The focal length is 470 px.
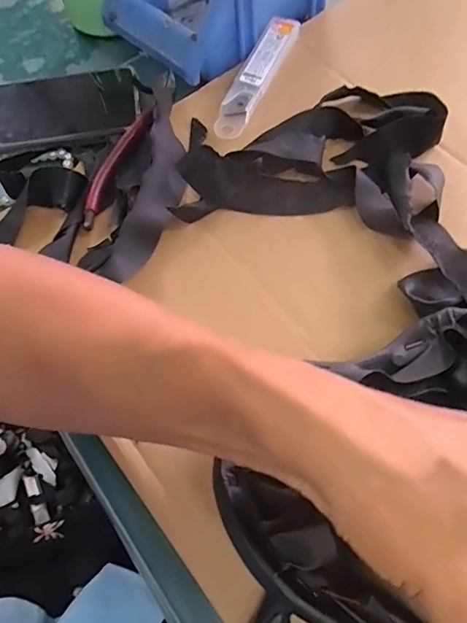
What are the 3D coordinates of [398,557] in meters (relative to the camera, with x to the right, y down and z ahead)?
(0.049, 0.074, 0.142)

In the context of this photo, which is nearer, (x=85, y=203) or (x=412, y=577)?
(x=412, y=577)

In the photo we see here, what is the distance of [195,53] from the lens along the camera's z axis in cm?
36.4

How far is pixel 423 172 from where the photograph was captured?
0.314 meters

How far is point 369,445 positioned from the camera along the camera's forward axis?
14.1cm

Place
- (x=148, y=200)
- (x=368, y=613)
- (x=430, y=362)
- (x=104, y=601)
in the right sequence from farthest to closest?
(x=104, y=601)
(x=148, y=200)
(x=430, y=362)
(x=368, y=613)

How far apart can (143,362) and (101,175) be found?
0.708 ft

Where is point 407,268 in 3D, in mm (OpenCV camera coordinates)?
(108, -27, 295)

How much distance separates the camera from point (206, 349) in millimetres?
158

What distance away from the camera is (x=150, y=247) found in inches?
12.11

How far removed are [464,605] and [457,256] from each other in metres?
0.192

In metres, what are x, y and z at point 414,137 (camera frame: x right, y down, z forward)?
(0.122, -0.117, 0.320)

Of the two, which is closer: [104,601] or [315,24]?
[104,601]

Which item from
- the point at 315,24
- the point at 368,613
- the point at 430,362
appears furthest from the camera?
the point at 315,24

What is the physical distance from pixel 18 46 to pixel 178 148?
231mm

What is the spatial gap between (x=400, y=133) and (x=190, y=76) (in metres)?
0.167

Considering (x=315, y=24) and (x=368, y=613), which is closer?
(x=368, y=613)

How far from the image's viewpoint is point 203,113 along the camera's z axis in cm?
36.8

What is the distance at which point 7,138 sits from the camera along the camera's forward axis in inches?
14.32

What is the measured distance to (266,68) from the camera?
37.3 cm

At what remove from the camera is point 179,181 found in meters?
0.334

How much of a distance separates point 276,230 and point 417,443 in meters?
0.198

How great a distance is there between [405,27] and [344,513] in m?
0.425
